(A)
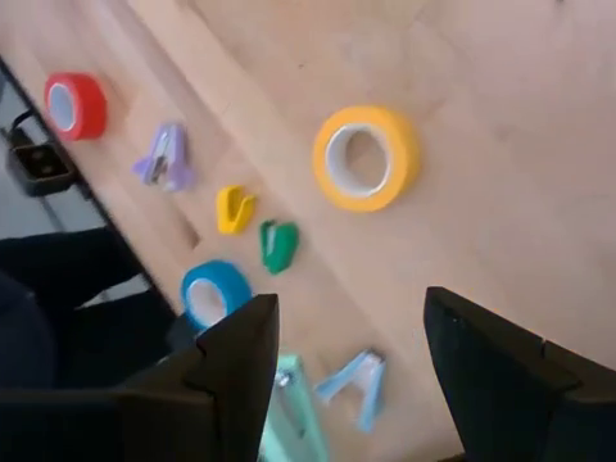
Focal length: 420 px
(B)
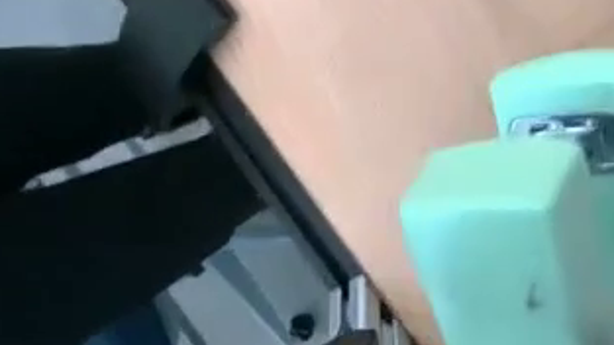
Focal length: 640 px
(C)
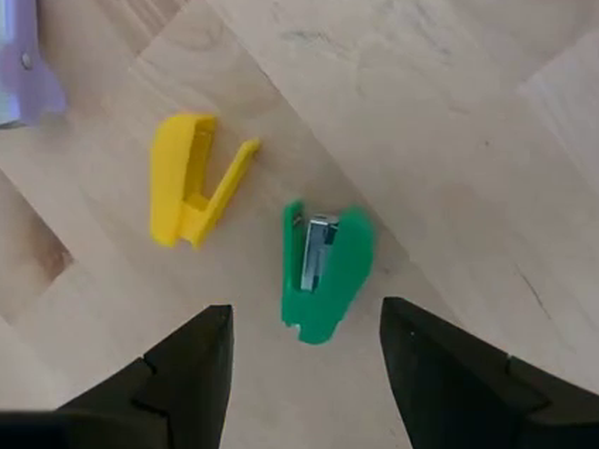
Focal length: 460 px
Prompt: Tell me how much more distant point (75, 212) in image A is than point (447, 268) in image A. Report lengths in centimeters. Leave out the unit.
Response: 184.3

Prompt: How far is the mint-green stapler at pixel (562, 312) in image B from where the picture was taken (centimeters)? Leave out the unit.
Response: 9.5

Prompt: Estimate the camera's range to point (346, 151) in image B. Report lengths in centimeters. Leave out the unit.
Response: 18.4

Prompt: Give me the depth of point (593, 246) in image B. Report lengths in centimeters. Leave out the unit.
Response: 10.0

